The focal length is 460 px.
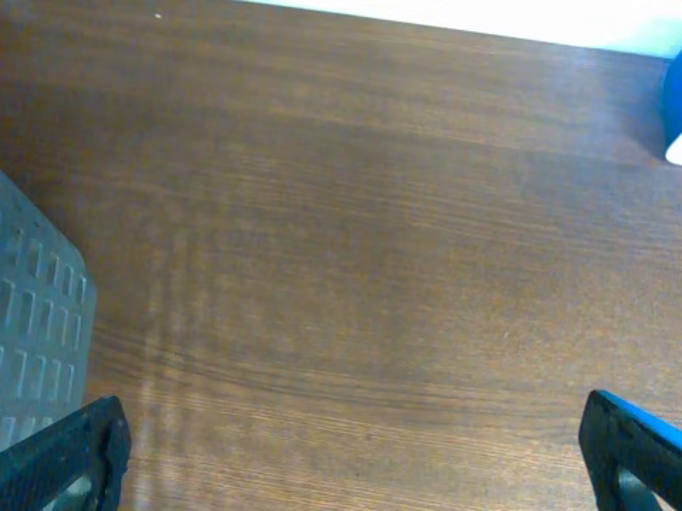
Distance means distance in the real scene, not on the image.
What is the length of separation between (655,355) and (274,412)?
0.34 meters

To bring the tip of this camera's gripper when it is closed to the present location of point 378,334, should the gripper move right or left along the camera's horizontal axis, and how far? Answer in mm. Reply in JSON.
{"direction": "right", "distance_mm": 30}

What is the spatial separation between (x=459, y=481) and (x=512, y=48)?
451 mm

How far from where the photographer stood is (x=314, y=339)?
0.40 metres

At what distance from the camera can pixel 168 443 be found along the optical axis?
1.224 ft

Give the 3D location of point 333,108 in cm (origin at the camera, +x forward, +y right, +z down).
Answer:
(48.4, -0.8, -15.4)

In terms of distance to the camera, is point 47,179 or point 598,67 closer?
point 47,179

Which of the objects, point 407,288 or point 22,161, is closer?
point 407,288

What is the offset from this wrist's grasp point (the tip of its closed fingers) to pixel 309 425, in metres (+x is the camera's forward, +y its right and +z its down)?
(0.282, -0.029, 0.105)

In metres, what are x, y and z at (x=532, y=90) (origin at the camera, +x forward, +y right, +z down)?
(0.491, 0.208, -0.180)

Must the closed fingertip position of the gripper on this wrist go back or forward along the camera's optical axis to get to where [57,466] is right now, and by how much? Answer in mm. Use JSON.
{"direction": "back", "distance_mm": 18}

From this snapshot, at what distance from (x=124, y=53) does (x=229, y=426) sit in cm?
41.1

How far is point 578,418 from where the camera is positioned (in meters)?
0.38

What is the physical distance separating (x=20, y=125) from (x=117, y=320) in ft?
0.79

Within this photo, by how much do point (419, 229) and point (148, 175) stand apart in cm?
26.9

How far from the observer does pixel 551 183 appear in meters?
0.45

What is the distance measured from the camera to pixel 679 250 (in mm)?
427

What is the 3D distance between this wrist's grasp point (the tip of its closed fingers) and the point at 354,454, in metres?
0.30

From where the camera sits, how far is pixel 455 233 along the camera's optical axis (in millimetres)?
435

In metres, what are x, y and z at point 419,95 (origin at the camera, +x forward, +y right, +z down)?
(0.490, 0.085, -0.171)

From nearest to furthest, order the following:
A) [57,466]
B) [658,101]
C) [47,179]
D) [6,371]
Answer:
[57,466], [6,371], [47,179], [658,101]

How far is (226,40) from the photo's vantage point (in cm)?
51.6

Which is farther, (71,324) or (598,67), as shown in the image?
(598,67)

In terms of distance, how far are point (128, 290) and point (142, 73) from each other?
24.3 cm

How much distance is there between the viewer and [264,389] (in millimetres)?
387

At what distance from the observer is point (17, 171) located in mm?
460

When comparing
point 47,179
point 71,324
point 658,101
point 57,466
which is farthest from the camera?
point 658,101
